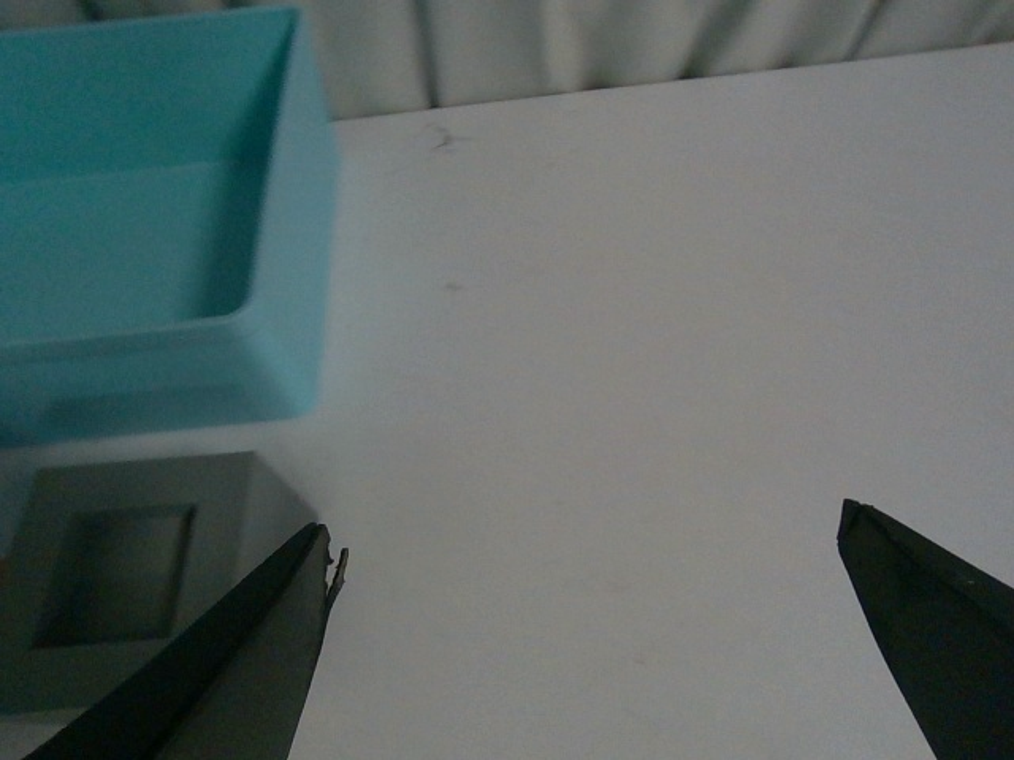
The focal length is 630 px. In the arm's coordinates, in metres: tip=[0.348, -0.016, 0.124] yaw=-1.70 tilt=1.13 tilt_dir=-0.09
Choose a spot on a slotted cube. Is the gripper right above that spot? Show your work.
Slotted cube: pixel (129, 578)
Going straight down, the gripper lands at: (556, 711)
Error right in the picture: about -0.165 m
Error up in the picture: about 0.037 m
Picture right, in the arm's axes = (cos(yaw), sin(yaw)) = (cos(-1.70), sin(-1.70)) = (-0.129, -0.992)
Picture up, in the arm's axes = (-sin(yaw), cos(yaw)) = (0.992, -0.129)
Move = error right * picture right + error up * picture up = -0.165 * (-0.129, -0.992) + 0.037 * (0.992, -0.129) = (0.058, 0.159) m
New position = tip + move = (0.348, -0.016) + (0.058, 0.159) = (0.406, 0.143) m
Length of the move = sqrt(0.058^2 + 0.159^2) = 0.169 m
Lined up (within 0.02 m)? 0.169 >= 0.02, so no
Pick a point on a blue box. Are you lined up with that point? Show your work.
Blue box: pixel (151, 255)
Going straight down, the gripper lands at: (556, 711)
Error right in the picture: about -0.265 m
Error up in the picture: about 0.273 m
Picture right, in the arm's axes = (cos(yaw), sin(yaw)) = (cos(-1.70), sin(-1.70)) = (-0.129, -0.992)
Picture up, in the arm's axes = (-sin(yaw), cos(yaw)) = (0.992, -0.129)
Move = error right * picture right + error up * picture up = -0.265 * (-0.129, -0.992) + 0.273 * (0.992, -0.129) = (0.305, 0.228) m
New position = tip + move = (0.348, -0.016) + (0.305, 0.228) = (0.653, 0.212) m
Length of the move = sqrt(0.305^2 + 0.228^2) = 0.381 m
Lined up (within 0.02 m)? 0.381 >= 0.02, so no
